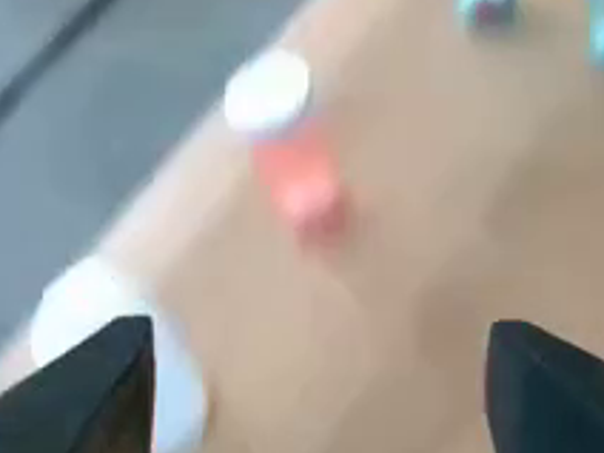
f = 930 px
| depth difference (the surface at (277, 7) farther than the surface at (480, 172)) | 1591 mm |
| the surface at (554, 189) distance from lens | 302 mm |
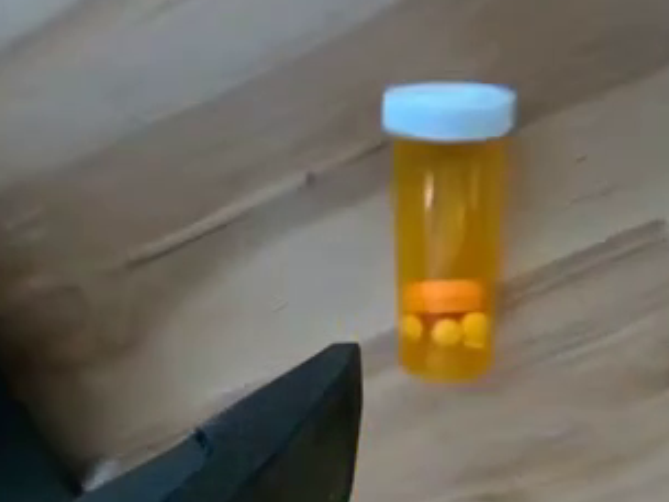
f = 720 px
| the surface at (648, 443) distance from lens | 169 mm |
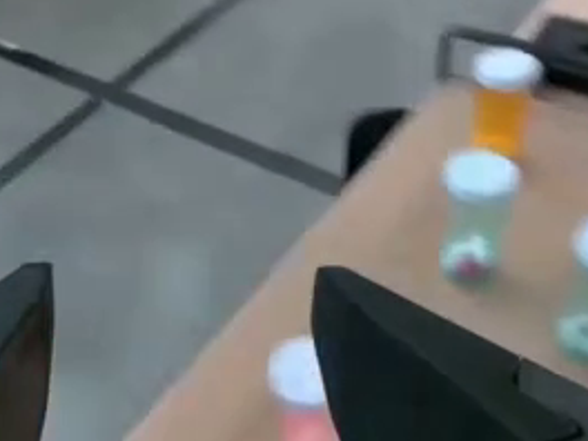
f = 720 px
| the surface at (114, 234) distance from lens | 1723 mm |
